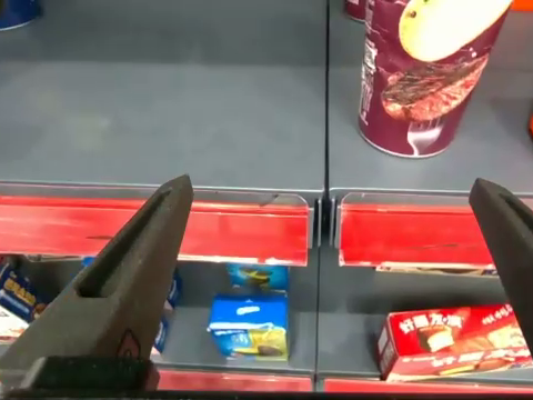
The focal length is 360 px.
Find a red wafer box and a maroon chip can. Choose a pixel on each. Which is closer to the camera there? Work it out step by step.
Red wafer box: at (441, 342), depth ≈ 45.1 cm
Maroon chip can: at (432, 37), depth ≈ 17.5 cm
Compare the depths: 17.5 < 45.1
Answer: maroon chip can
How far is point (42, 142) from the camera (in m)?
0.250
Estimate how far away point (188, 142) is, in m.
0.247
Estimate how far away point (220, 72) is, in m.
0.296
